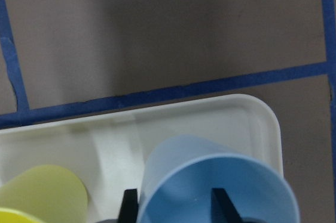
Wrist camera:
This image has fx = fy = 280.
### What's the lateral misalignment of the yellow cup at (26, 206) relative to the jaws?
About 7.4 centimeters to the left.

